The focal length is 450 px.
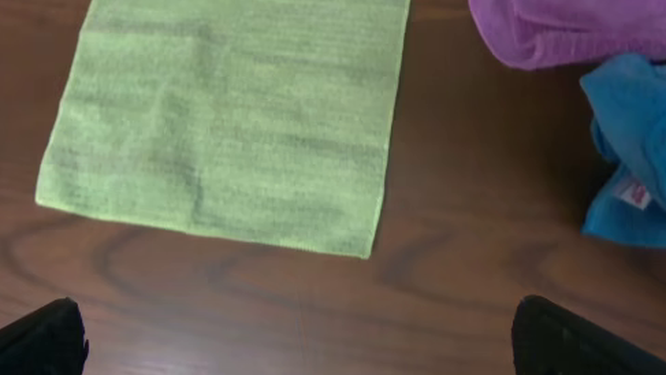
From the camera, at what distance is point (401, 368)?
0.324 metres

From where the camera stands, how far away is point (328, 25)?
38.8cm

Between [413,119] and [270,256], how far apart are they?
0.520ft

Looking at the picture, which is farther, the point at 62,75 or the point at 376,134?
the point at 62,75

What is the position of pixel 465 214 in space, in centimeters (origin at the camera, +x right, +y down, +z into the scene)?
(9.8, 2.0, 34.5)

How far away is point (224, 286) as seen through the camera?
0.343 metres

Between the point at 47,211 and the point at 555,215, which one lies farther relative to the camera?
the point at 47,211

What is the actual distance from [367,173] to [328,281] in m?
0.089

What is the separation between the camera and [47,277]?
0.353 meters

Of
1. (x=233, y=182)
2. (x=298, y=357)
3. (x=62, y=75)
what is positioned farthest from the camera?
(x=62, y=75)

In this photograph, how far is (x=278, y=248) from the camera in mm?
347

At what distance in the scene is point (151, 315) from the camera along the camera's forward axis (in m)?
0.341

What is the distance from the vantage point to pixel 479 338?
0.325 meters

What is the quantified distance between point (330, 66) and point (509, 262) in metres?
0.208

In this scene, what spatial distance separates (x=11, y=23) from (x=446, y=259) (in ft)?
1.538

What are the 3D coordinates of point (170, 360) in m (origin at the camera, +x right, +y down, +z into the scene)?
(-0.125, 0.132, 0.333)

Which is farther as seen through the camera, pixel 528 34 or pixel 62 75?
pixel 62 75

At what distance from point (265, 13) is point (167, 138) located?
0.476 feet

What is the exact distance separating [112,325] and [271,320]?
0.129m

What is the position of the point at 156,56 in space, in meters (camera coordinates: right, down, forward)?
(-0.163, -0.121, 0.391)

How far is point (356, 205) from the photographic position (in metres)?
0.351

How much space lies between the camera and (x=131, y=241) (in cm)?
35.5

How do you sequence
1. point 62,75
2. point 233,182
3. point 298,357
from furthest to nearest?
point 62,75 → point 233,182 → point 298,357
